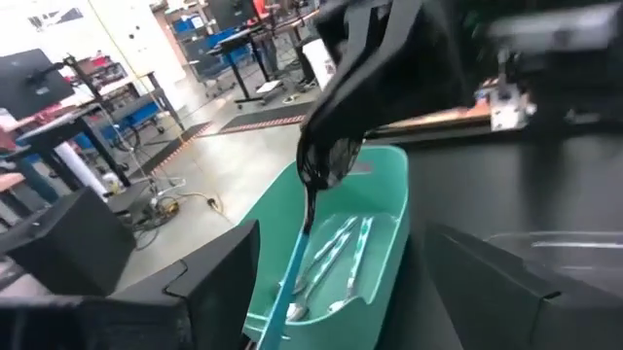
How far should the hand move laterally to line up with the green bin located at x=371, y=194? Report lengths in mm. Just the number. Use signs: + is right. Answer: +77
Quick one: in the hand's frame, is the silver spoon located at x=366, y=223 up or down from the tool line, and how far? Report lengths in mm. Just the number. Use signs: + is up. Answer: -178
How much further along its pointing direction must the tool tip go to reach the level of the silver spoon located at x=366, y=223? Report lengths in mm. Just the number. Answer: 340
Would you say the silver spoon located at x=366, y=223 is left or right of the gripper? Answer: right
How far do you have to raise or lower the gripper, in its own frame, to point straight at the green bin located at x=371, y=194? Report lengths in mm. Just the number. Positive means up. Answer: -137
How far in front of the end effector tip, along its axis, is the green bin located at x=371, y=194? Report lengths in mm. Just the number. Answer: 356
